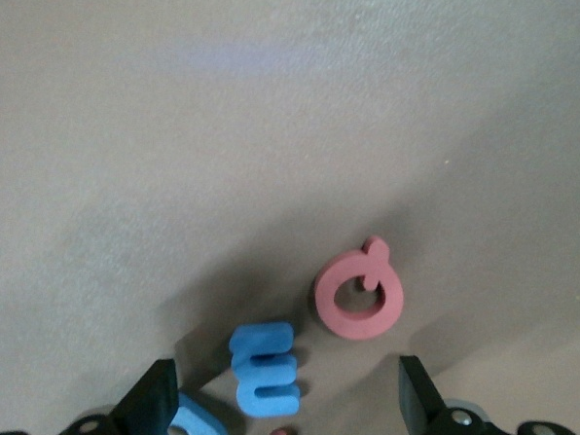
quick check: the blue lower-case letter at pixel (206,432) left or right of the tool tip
left
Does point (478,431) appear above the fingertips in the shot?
no
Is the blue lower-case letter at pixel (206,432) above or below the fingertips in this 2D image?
below
